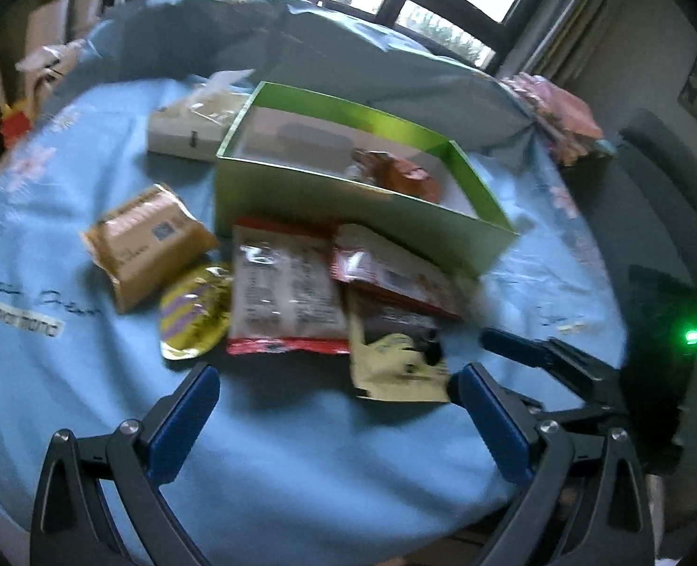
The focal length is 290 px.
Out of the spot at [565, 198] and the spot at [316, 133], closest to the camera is the spot at [316, 133].
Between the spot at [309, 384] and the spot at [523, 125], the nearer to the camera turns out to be the spot at [309, 384].
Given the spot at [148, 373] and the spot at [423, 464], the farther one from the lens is the spot at [423, 464].
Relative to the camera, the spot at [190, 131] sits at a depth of 225mm.
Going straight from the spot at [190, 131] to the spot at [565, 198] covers 826mm.
